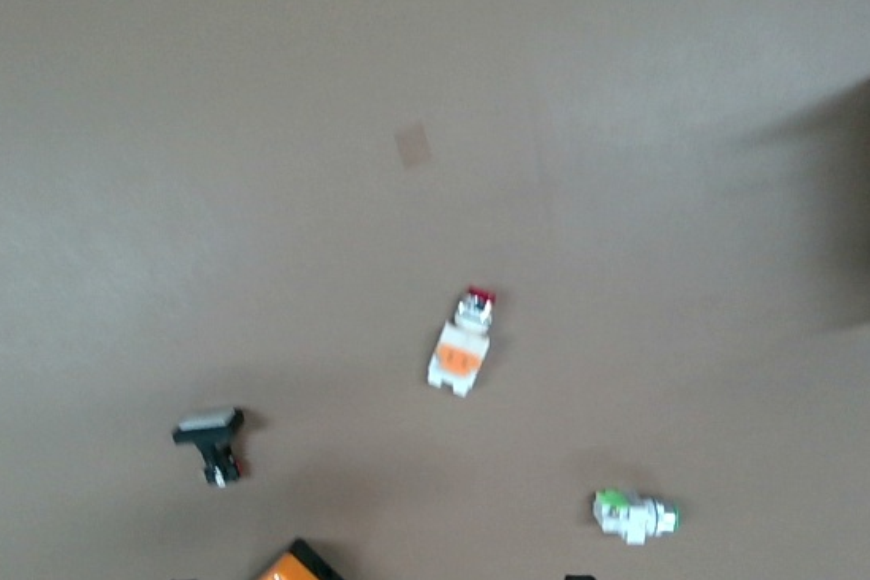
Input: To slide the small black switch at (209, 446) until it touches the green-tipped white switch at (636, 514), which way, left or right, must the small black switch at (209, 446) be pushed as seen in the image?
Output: right
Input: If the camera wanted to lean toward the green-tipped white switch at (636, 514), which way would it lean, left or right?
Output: right
